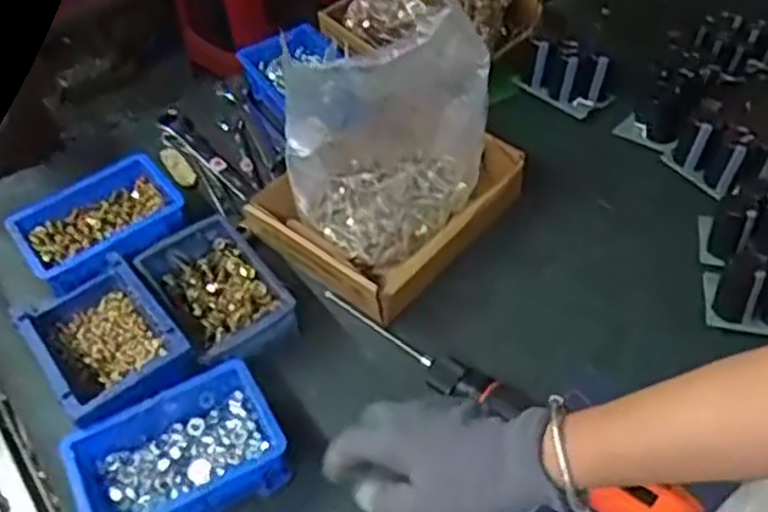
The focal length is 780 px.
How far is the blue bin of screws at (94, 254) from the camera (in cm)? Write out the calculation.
Endpoints: (26, 262), (170, 179)
Physical span ≈ 16.5 cm
Span in pixels = sqrt((170 - 26)^2 + (262 - 179)^2) = 166 px
Distance from the camera = focal length * physical span / span in pixels = 780 * 16.5 / 166 = 77.5 cm
